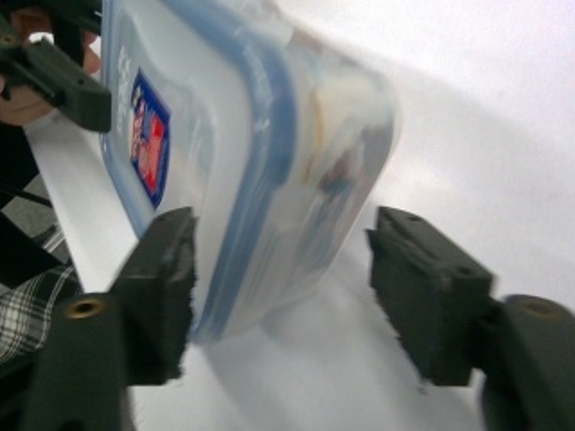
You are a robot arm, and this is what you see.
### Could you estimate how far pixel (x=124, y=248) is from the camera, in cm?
approx. 19.2 cm

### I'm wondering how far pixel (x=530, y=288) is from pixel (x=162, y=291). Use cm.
approx. 11.1 cm

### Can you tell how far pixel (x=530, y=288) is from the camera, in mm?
approx. 123 mm

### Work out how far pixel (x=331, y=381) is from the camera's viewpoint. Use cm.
approx. 13.2 cm

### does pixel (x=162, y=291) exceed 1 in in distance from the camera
yes

